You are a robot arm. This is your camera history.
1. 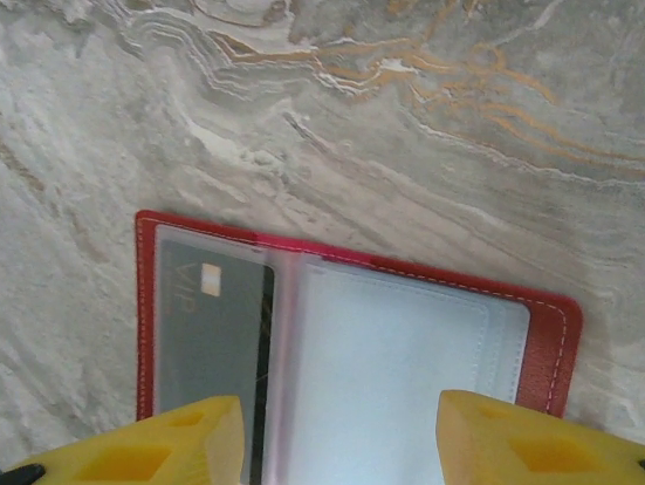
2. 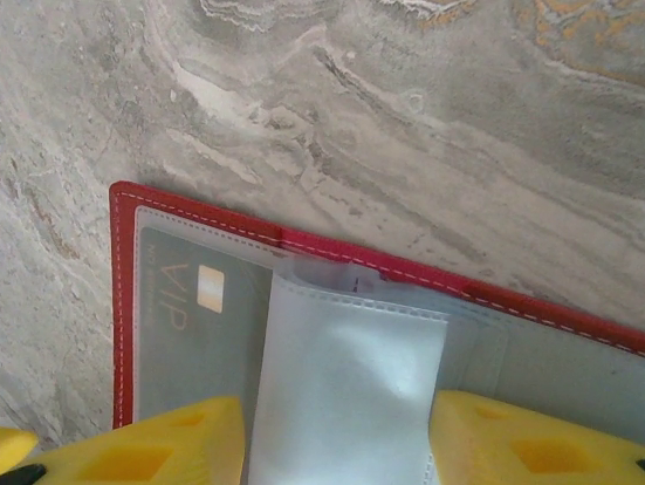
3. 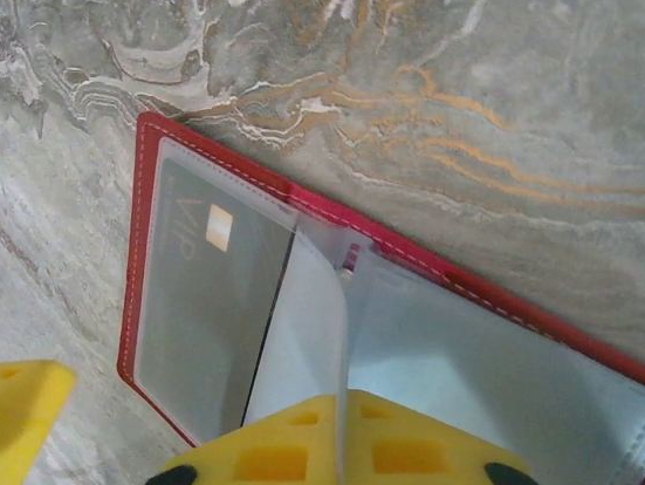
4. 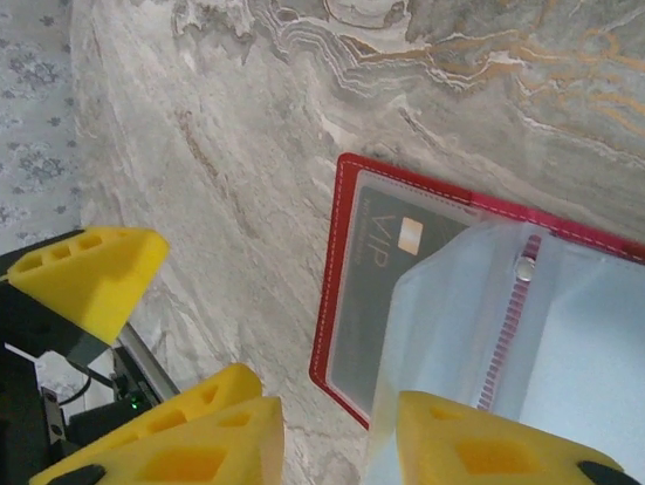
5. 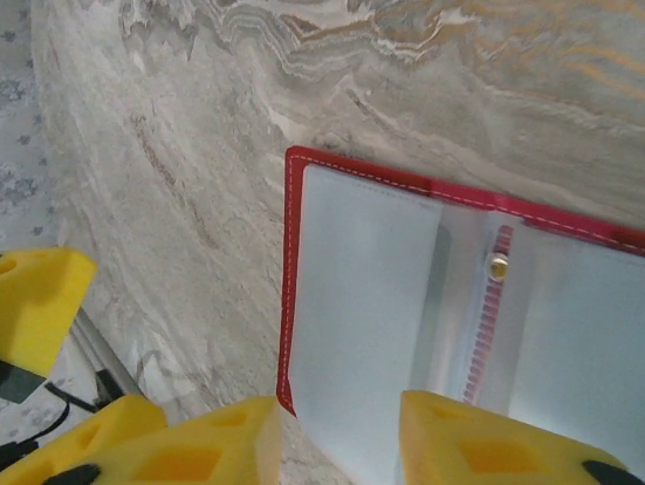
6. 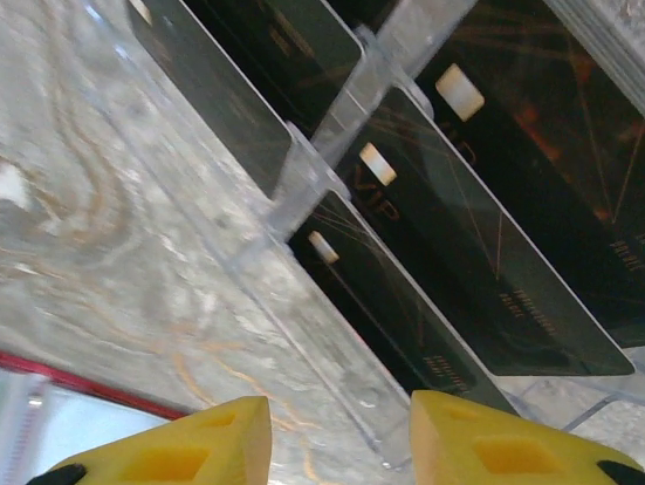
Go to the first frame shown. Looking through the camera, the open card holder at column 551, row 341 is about 117 mm away.
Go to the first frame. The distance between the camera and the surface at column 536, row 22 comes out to 109 mm.
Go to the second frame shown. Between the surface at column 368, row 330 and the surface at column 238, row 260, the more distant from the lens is the surface at column 238, row 260.
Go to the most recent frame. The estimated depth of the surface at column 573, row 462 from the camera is 62 mm.
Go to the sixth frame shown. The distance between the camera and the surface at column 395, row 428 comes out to 196 mm.
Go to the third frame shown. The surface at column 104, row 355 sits 199 mm from the camera.
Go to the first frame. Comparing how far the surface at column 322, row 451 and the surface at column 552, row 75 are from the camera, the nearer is the surface at column 552, row 75.
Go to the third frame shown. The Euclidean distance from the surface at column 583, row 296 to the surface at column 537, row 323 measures 9 mm.
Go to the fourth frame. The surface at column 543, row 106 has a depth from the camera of 119 mm.
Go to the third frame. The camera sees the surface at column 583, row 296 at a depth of 80 mm.
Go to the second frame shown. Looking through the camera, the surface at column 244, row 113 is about 110 mm away.
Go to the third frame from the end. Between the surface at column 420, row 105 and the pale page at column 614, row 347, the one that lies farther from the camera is the surface at column 420, row 105.
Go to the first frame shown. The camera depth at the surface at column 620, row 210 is 105 mm.
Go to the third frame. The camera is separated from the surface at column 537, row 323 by 84 mm.
